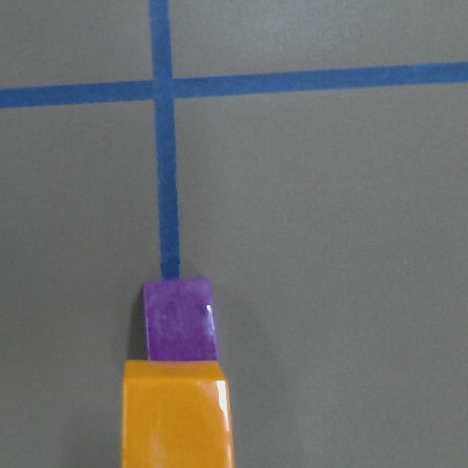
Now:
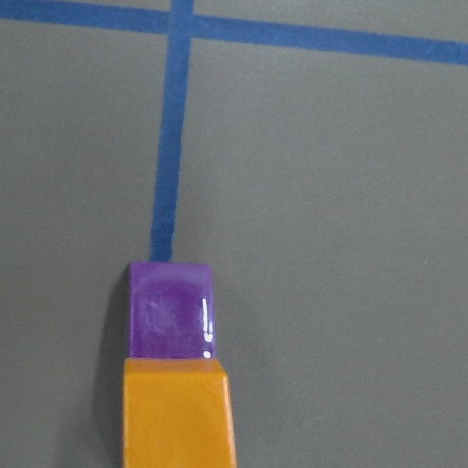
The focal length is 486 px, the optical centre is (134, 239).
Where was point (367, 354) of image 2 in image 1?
[363, 349]
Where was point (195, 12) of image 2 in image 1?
[174, 76]
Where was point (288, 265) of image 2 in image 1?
[282, 280]
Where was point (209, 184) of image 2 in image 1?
[205, 220]
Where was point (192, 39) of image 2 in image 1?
[175, 99]
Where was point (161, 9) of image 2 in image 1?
[146, 79]
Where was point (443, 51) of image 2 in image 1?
[397, 74]
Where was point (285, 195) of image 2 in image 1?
[272, 220]
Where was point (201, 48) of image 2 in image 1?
[183, 106]
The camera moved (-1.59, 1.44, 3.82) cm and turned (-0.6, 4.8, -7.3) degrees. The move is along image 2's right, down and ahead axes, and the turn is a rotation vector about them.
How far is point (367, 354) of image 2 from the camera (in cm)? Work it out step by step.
In image 1: (363, 349)
Lens distortion: small
Without the rotation = (363, 349) rotated by (0.6, -4.8, 7.3) degrees = (300, 365)
Shift in x = 300 - 367 = -67 px
Pixels from centre = 300 - 134 = 166 px
Depth = (focal length × move right - pixels from centre × move ahead) / shift = (486 × (-1.59) - 166 × 3.82) / (-67) = (-772.74 - 634.12) / (-67) = -1406.86 / (-67) = 21.0 cm
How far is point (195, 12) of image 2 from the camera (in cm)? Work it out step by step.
In image 1: (174, 76)
Lens distortion: small
Without the rotation = (174, 76) rotated by (0.6, -4.8, 7.3) degrees = (154, 75)
Shift in y = 75 - 12 = 63 px
Pixels from centre = 75 - 239 = -164 px
Depth = (focal length × move down - pixels from centre × move ahead) / shift = (486 × 1.44 - (-164) × 3.82) / 63 = (699.84 - (-626.48)) / 63 = 1326.32 / 63 = 21.1 cm
